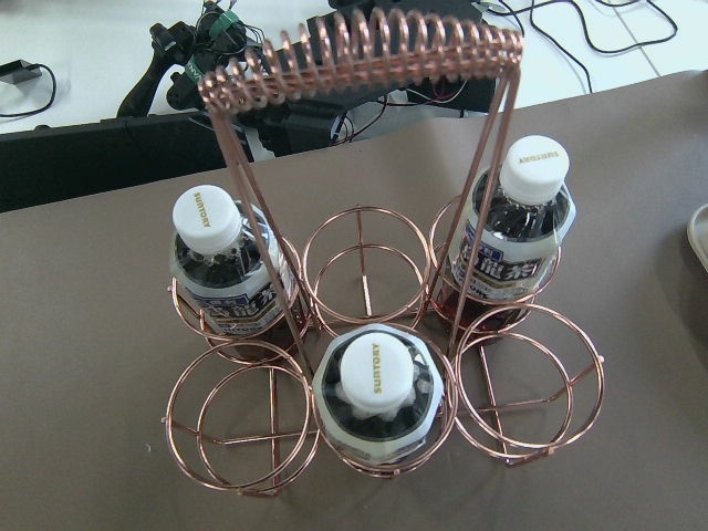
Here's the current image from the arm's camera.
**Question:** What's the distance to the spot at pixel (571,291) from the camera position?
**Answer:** Depth: 45.6 centimetres.

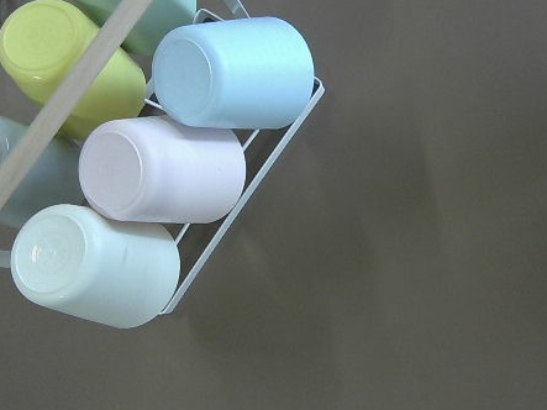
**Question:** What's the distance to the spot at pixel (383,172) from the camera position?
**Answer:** Depth: 44.9 centimetres.

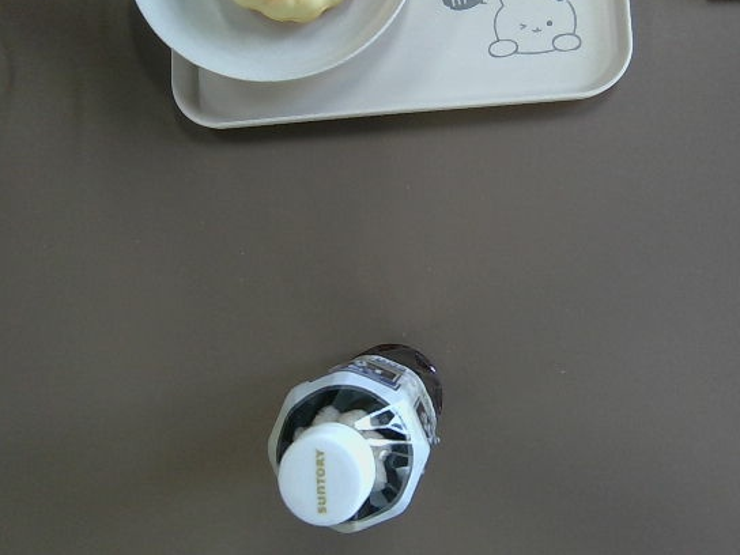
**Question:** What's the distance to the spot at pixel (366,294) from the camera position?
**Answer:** Depth: 41.8 centimetres.

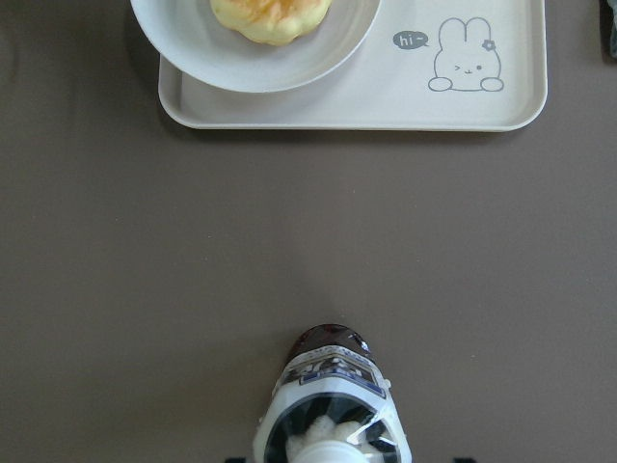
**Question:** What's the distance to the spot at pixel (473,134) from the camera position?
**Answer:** Depth: 35.7 centimetres.

